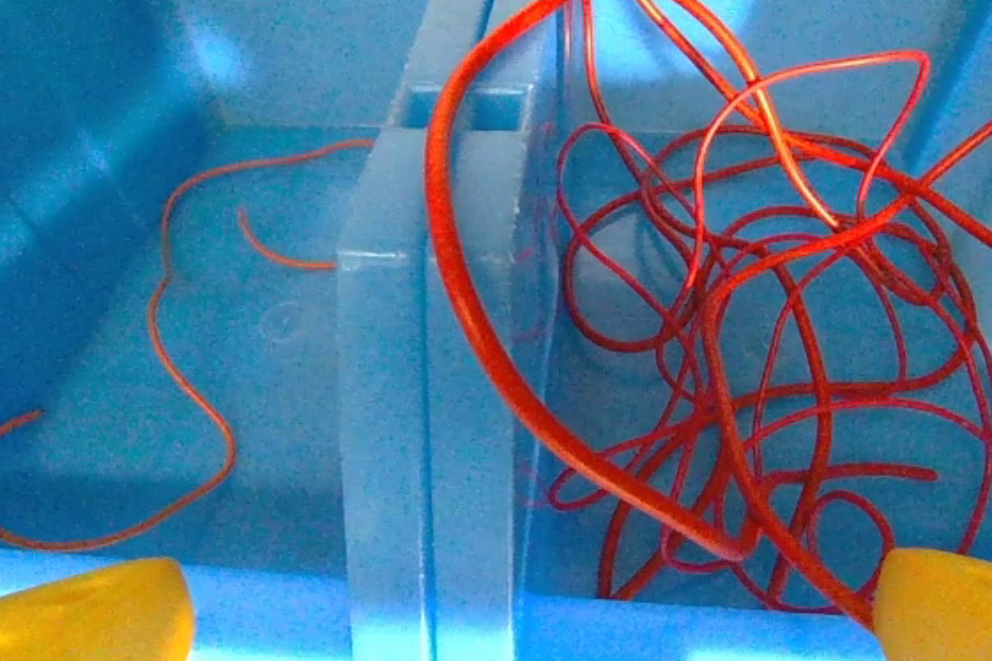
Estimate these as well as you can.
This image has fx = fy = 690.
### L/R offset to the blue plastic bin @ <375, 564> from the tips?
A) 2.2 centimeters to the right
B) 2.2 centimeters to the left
B

